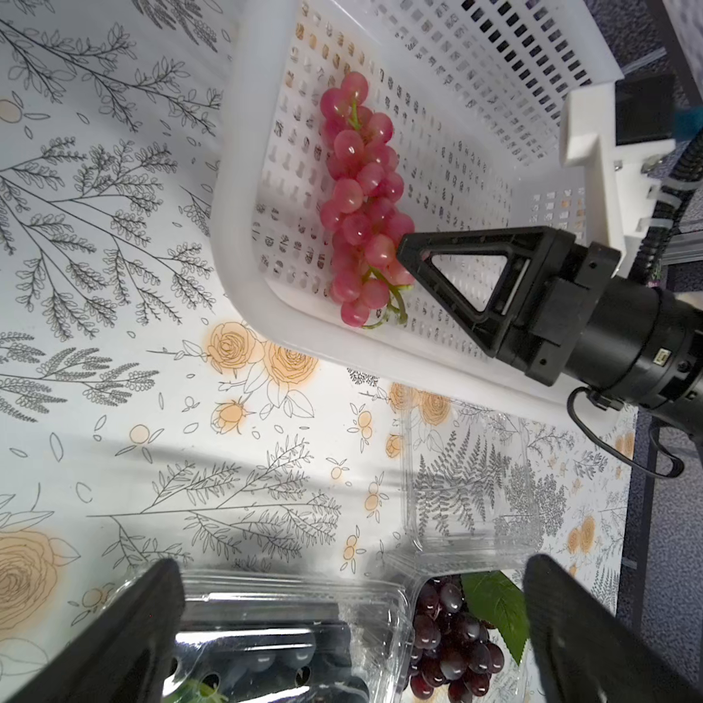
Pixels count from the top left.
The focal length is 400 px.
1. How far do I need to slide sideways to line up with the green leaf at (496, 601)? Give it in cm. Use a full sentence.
For the fingers to line up with the green leaf at (496, 601), the hand should shift 11.9 centimeters to the right.
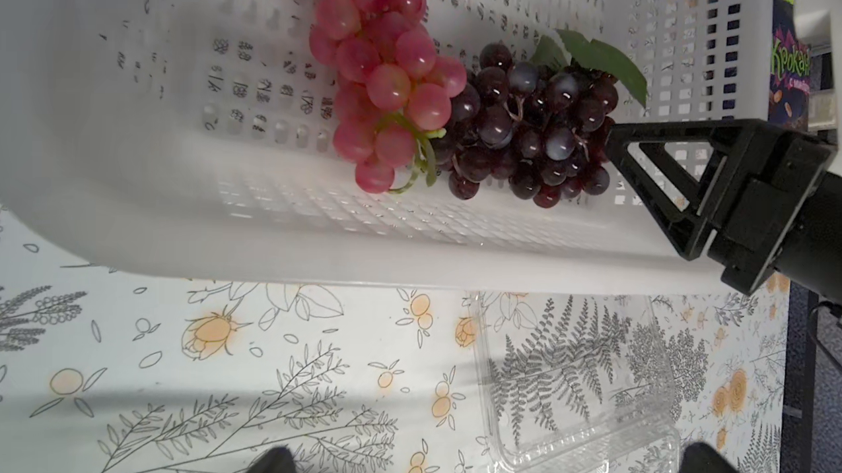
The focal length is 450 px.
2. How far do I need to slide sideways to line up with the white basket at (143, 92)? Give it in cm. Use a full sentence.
For the fingers to line up with the white basket at (143, 92), the hand should shift 13.8 centimeters to the left.
